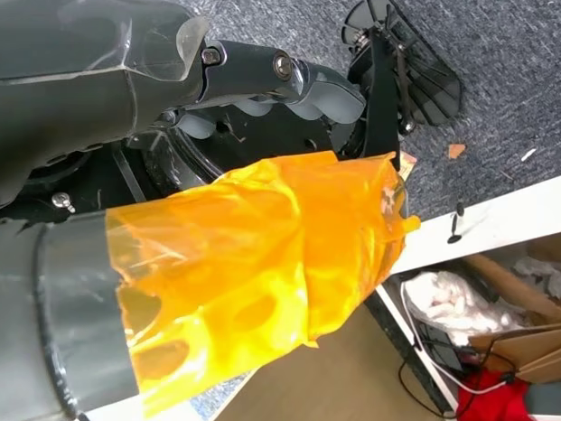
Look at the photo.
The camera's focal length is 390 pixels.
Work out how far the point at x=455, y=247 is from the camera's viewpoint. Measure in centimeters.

60.0

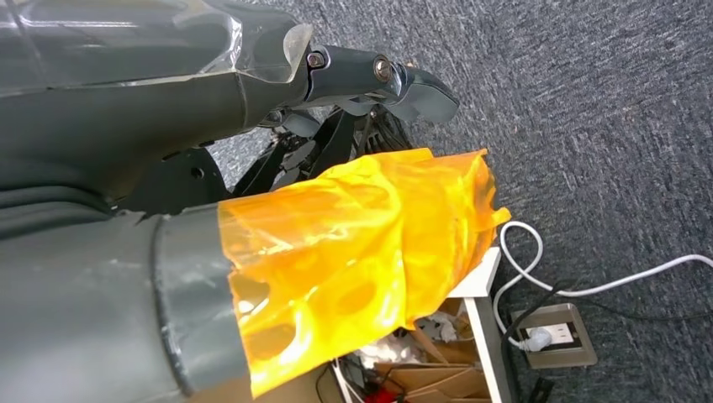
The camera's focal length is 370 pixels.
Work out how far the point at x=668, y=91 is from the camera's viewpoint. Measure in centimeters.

48.0

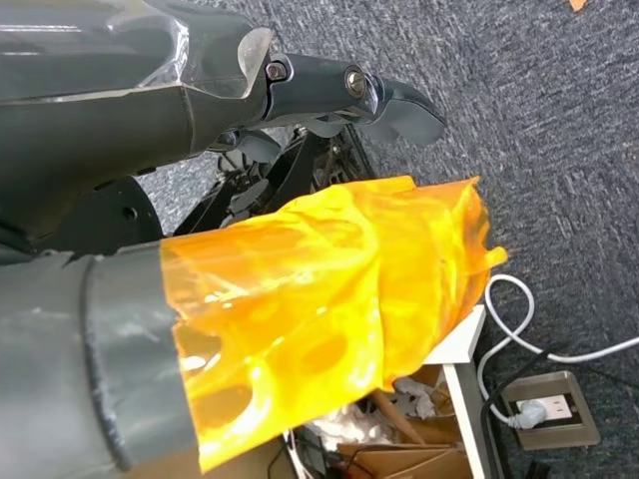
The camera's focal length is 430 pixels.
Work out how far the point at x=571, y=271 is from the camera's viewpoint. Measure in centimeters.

58.5

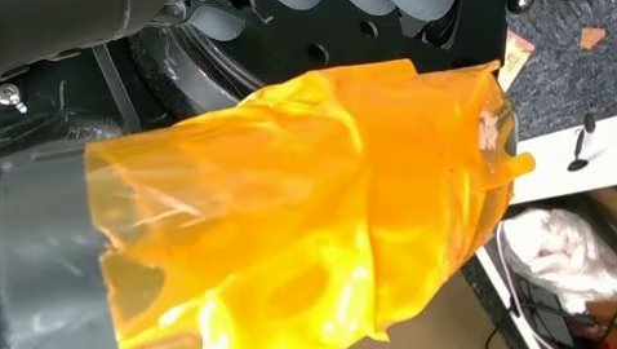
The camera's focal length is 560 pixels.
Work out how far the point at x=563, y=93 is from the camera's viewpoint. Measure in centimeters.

68.8

